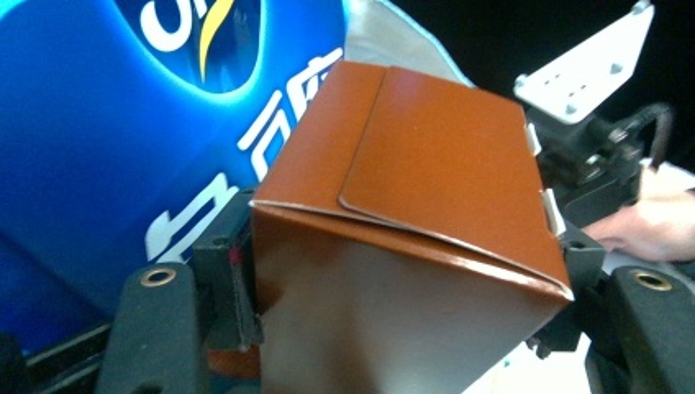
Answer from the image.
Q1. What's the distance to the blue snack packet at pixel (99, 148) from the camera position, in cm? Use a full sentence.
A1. From the viewpoint of this photo, the blue snack packet at pixel (99, 148) is 7 centimeters away.

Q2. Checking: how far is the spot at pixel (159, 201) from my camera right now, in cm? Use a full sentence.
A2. The range from the camera to the spot at pixel (159, 201) is 8 centimeters.

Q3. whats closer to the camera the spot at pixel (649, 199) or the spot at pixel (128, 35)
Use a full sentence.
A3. Between the spot at pixel (128, 35) and the spot at pixel (649, 199), the nearer to the camera turns out to be the spot at pixel (128, 35).

